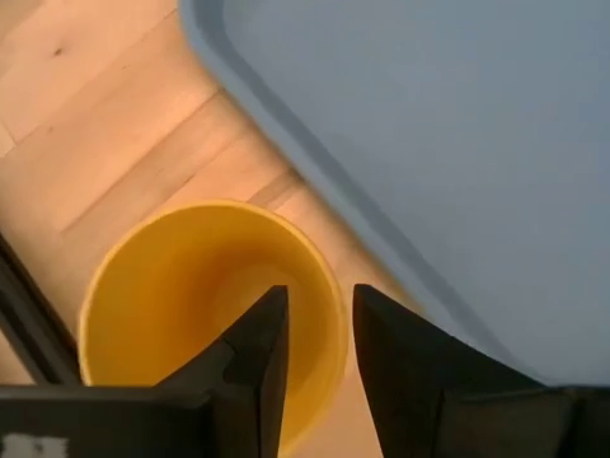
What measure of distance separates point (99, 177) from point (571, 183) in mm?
265

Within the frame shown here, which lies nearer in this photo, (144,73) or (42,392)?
(42,392)

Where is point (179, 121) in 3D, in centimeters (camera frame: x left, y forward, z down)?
(7.5, 24.0, -6.4)

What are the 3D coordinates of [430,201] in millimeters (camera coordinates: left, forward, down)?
(-67, 229, -15)

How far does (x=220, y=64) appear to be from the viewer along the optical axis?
22.6cm

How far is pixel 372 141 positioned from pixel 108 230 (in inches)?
6.33

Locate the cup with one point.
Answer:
[184,293]

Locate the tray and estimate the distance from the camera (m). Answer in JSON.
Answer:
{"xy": [464, 166], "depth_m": 0.231}

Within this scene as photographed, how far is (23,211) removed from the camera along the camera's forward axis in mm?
236

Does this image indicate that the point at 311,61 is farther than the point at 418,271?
Yes

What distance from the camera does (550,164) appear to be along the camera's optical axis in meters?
0.230

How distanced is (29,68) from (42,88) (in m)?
0.017

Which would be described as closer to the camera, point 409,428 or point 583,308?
point 409,428

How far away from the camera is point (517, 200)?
0.747ft

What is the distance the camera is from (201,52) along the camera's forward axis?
0.745 feet

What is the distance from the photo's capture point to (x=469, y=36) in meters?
0.241

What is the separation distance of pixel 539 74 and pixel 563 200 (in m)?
0.072

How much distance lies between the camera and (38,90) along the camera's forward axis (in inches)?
9.67

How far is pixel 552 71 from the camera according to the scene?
23.7cm
